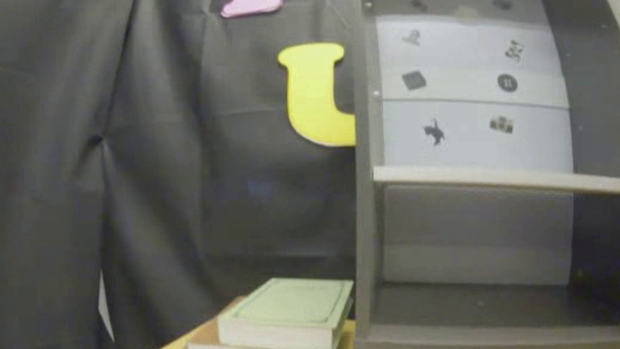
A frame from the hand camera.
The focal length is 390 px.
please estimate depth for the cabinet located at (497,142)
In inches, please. The cabinet located at (497,142) sits about 26.6 inches away.
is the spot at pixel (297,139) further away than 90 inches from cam no
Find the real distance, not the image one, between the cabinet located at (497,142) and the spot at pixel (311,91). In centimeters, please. Roughly 47.5 centimeters in a straight line.
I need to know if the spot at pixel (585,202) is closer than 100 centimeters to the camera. yes
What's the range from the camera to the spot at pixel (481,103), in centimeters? I'd say 69.0 centimeters.
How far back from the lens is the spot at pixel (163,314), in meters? The depth is 0.979 meters.
